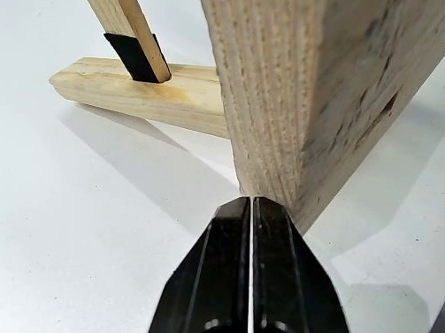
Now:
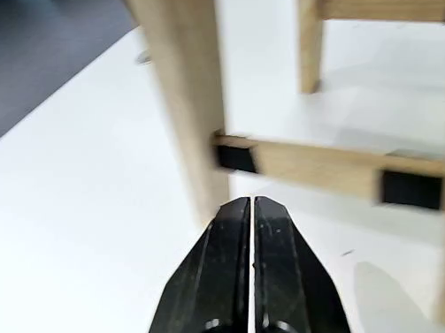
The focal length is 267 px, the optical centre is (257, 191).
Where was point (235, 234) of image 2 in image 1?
on the gripper
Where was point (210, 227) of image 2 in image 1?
on the gripper
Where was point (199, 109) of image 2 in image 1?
out of view
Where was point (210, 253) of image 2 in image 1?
on the gripper
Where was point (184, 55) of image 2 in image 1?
out of view
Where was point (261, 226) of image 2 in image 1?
on the gripper
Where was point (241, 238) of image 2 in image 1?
on the gripper
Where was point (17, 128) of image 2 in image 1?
out of view
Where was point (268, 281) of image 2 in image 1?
on the gripper
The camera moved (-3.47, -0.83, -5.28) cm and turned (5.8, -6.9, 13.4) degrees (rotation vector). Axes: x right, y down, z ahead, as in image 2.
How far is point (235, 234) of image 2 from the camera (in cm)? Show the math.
Same point in image 1: it moves with the camera, so can't triangulate
Depth by eye ~ 7.3 cm
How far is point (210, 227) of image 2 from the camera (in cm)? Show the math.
Same point in image 1: it moves with the camera, so can't triangulate
Depth by eye ~ 7.5 cm
